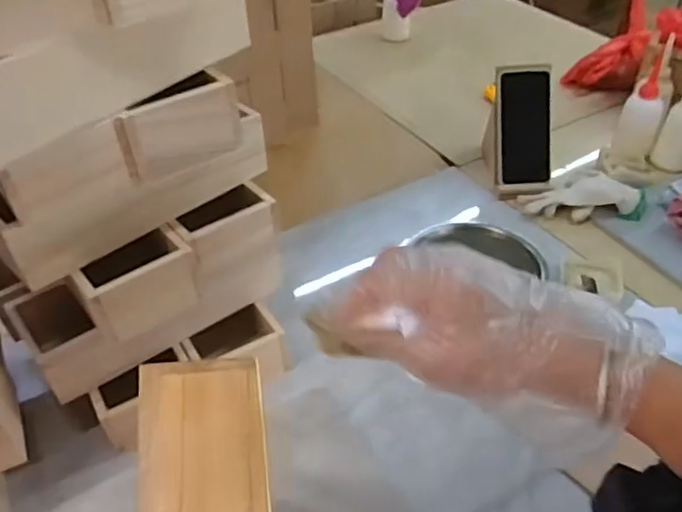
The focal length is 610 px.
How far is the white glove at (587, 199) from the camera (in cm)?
89.9
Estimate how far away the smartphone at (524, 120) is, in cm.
91.5
